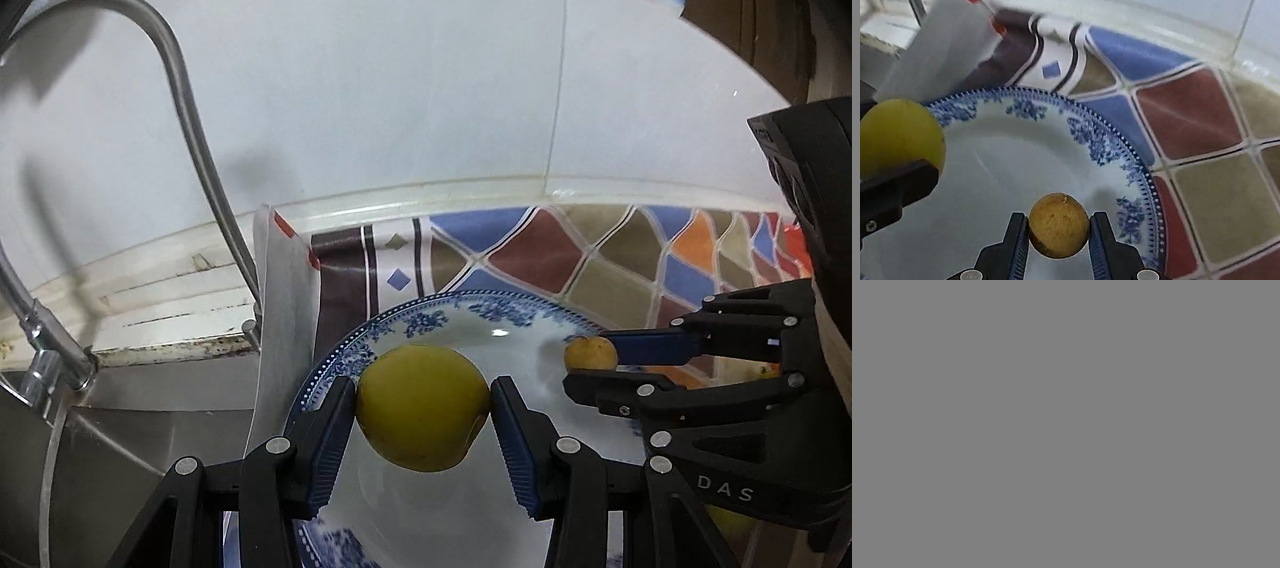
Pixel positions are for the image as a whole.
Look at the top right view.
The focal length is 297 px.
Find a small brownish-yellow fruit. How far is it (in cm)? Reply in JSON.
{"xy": [1058, 232], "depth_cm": 10.9}
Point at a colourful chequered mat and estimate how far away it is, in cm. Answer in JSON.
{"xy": [1270, 157], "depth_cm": 17.8}
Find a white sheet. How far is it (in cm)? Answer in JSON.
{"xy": [939, 52], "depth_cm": 21.3}
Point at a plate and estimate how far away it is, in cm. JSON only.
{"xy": [1102, 143], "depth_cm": 18.9}
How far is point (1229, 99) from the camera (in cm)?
18.0
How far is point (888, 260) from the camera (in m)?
0.155
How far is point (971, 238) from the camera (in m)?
0.166
